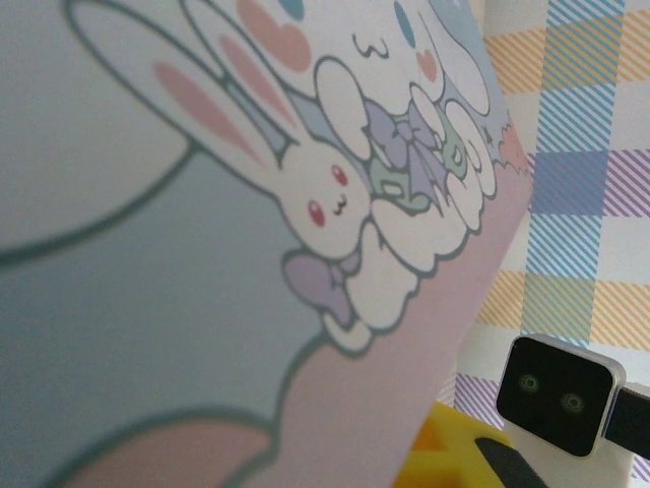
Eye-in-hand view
**I need to know if point [618, 277] is closer than 20cm to the camera.**
no

**Camera-to-point [541, 103] range, in centimeters?**
about 57.0cm

**Could you work out the distance between point [541, 103] and point [618, 277], in centimeters?**
about 26.4cm

**Does point [544, 20] sit beyond the 100cm mark from the camera?**
no

**Estimate the distance that separates point [544, 20] and point [575, 138]. I need it in centimeters.**
about 17.5cm

